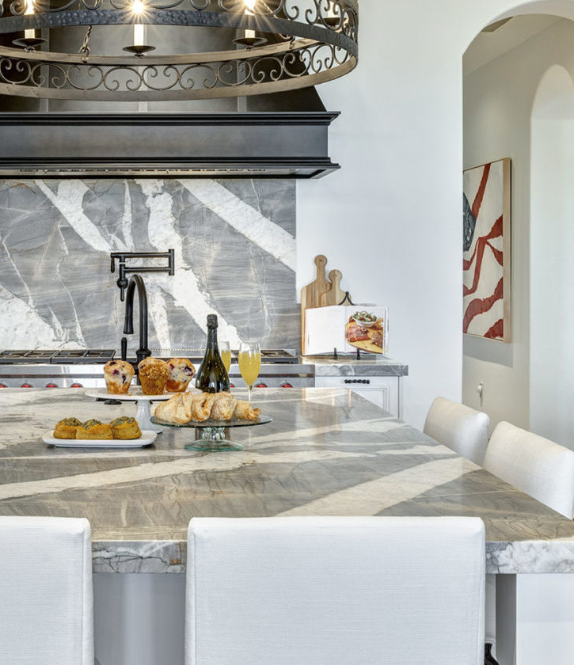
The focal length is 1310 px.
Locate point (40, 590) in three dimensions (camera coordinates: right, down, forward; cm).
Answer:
(-32, 33, 165)

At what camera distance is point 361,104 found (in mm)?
6313

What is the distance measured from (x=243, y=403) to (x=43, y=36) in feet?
4.36

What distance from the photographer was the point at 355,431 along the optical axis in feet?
10.3

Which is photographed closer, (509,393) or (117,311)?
(117,311)

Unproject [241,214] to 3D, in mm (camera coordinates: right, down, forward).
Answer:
(-217, -544, 6249)

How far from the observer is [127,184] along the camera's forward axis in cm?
617

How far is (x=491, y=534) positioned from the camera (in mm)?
1845

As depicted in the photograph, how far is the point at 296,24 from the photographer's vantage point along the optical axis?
3005 mm

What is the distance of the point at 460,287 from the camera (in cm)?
634

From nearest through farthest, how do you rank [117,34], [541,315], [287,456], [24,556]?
[24,556] → [287,456] → [117,34] → [541,315]

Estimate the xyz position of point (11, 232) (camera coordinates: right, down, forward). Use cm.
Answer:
(-129, -47, 611)

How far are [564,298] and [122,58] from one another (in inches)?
219

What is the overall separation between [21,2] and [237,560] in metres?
1.89

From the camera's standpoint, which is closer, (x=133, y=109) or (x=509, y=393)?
(x=133, y=109)

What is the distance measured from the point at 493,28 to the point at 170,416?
6402 mm

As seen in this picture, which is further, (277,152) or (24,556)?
(277,152)

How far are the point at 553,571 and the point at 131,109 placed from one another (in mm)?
4302

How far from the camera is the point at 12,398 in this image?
3833 mm

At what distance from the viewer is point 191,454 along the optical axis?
2744 mm

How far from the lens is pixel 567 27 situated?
26.3ft

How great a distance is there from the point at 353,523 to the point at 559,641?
372 mm

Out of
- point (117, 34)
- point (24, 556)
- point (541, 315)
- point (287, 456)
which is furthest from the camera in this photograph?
point (541, 315)
